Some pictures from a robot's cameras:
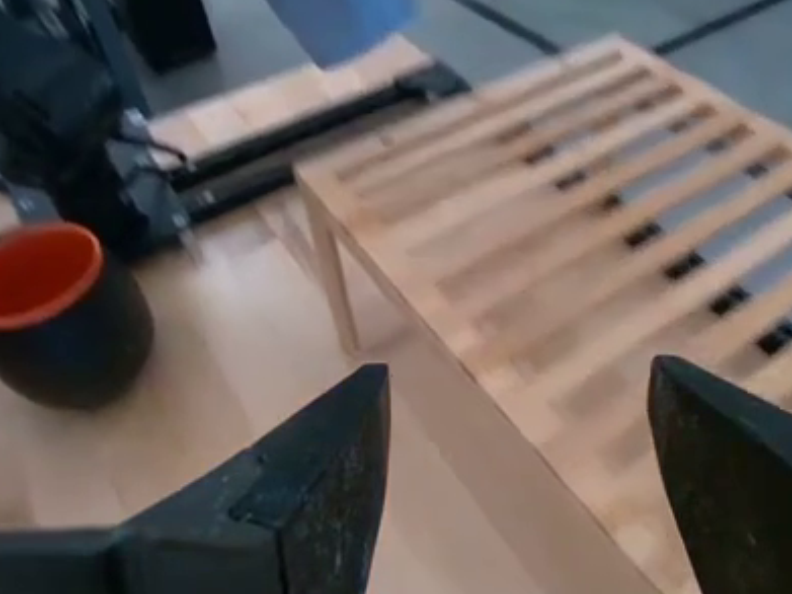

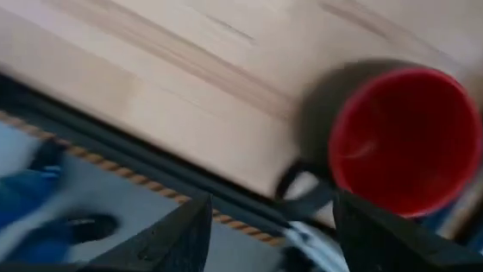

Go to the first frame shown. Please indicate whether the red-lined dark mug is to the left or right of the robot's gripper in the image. left
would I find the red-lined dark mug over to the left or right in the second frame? right
